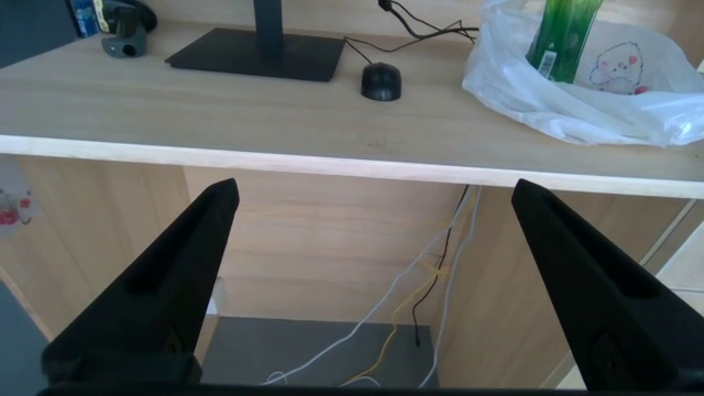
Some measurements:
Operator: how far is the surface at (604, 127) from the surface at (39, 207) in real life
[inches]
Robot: Around 25.9 in.
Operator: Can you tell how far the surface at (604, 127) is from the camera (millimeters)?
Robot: Around 343 mm.
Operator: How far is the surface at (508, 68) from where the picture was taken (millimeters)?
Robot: Around 380 mm.
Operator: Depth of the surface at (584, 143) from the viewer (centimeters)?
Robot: Around 36.4 cm.
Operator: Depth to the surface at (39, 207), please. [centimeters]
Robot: Around 45.2 cm.
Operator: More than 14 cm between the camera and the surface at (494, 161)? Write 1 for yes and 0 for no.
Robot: 1
